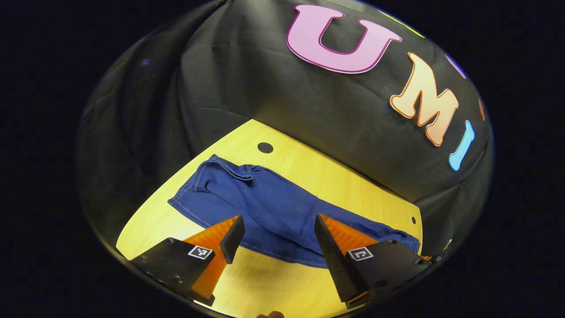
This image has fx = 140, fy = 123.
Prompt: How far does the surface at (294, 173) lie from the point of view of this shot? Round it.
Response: 43 centimetres.

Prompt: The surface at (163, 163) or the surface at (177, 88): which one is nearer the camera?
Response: The surface at (177, 88).

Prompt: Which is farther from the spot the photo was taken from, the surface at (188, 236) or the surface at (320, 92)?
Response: The surface at (320, 92).

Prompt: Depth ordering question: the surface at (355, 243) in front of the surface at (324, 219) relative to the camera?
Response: Yep.

